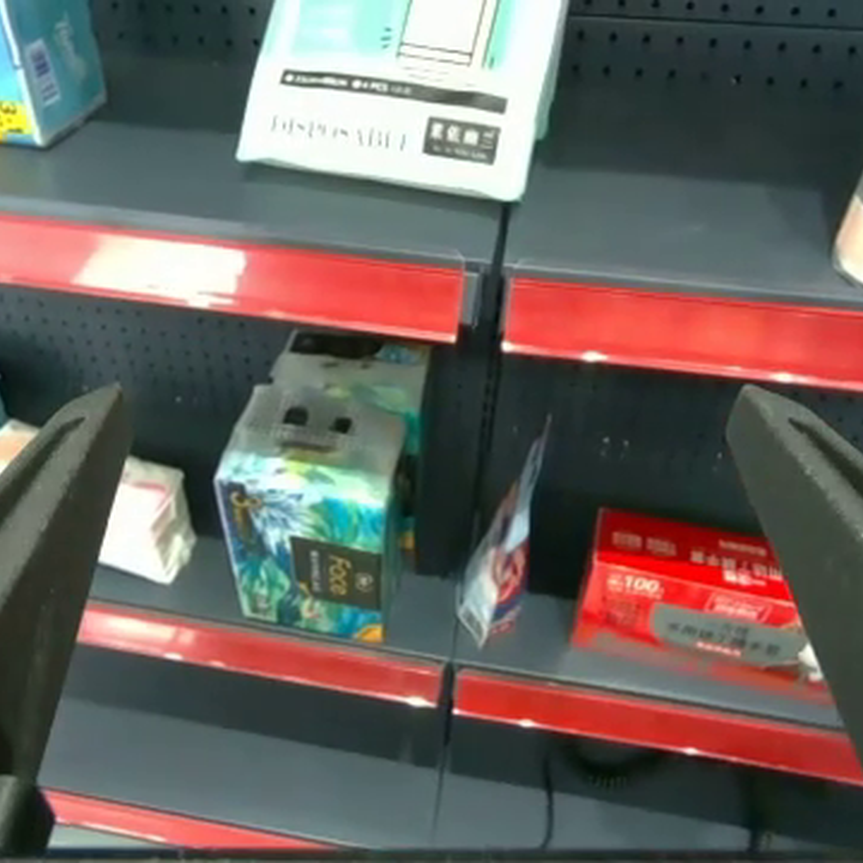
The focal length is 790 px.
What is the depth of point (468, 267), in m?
0.423
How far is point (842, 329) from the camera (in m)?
0.400
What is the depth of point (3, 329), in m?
0.868
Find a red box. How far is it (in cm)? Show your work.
Pixel: (689, 590)
Edge pixels: (691, 650), (711, 529)
Apparent span = sqrt((711 - 691)**2 + (650 - 529)**2) = 123 px
Physical span ~ 10.6 cm
Depth = focal length * physical span / apparent span = 790 * 10.6 / 123 = 68.1 cm
